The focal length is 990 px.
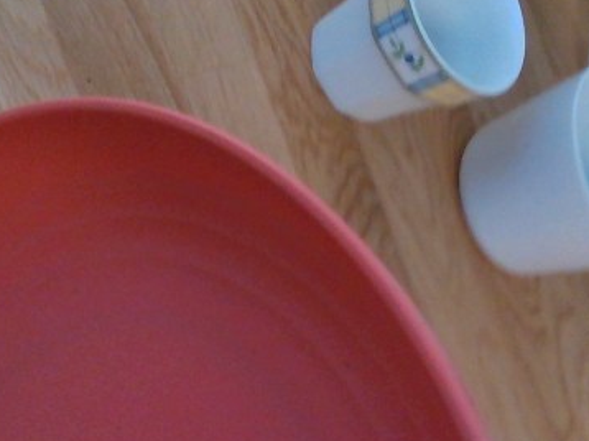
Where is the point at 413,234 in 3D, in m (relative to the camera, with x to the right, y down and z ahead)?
(0.062, 0.007, 0.523)

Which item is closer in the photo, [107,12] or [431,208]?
[107,12]

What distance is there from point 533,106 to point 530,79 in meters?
0.114

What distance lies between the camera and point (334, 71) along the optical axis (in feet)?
1.614

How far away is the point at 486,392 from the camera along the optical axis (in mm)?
531

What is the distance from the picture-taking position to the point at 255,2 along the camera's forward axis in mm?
489

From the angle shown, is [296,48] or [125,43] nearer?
[125,43]

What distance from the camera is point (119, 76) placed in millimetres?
422

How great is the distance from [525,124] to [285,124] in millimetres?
134

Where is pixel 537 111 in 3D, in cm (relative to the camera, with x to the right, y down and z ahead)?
(12.8, -5.8, 52.9)

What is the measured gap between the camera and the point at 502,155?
1.744ft

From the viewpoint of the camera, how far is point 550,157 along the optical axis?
1.656 feet

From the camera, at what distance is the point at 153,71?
0.436 meters

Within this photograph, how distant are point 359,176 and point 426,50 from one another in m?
0.089

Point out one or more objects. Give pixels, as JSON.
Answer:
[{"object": "plate", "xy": [102, 379]}]

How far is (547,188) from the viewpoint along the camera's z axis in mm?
507

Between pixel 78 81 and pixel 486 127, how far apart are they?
253 millimetres
